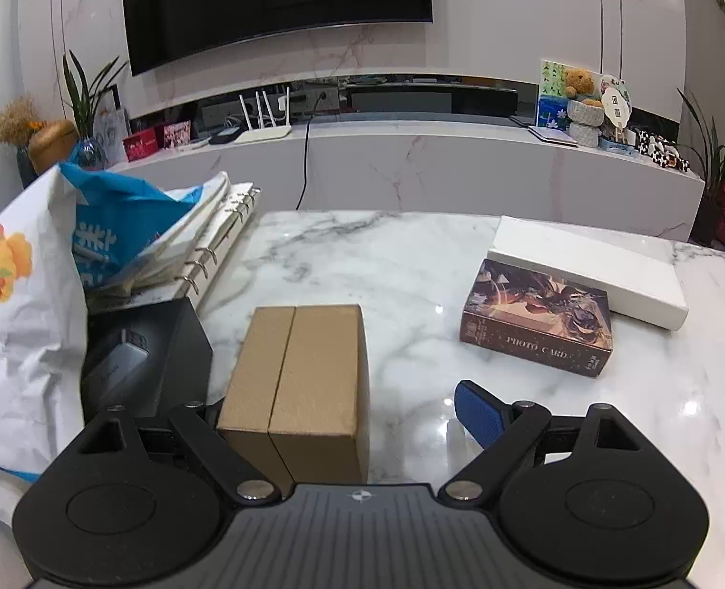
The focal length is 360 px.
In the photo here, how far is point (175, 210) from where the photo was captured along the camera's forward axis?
7.68 inches

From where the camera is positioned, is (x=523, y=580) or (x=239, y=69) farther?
(x=239, y=69)

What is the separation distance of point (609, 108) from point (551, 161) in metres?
0.390

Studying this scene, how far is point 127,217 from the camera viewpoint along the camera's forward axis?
0.176m

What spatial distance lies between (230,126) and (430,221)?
126.3 cm

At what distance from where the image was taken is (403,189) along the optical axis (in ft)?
3.795

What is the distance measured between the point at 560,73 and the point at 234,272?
1374 mm

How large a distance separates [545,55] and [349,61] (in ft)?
2.464

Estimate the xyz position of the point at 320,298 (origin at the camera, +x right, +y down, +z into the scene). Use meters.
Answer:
(-0.028, 0.003, 0.237)

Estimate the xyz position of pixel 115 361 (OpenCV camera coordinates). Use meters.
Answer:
(-0.116, 0.031, 0.136)

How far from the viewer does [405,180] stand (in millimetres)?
1136

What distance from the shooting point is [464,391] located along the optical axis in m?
0.126

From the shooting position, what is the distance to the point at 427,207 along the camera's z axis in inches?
46.73

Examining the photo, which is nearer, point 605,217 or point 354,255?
point 354,255

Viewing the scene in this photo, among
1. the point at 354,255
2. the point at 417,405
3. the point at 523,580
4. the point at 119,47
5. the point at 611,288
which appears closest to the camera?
the point at 523,580

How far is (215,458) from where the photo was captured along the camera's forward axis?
0.070 metres

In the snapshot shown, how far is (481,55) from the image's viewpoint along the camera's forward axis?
40.91 inches

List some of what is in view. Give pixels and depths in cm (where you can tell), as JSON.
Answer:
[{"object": "wall television", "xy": [273, 18], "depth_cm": 93.8}, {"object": "ring binder", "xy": [220, 241]}, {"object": "photo card box", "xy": [534, 317], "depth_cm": 17.5}, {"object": "long white TV console", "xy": [454, 174], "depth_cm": 109.9}, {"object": "brown cardboard box", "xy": [301, 379], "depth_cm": 10.6}, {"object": "white box", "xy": [592, 269], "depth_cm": 19.9}]
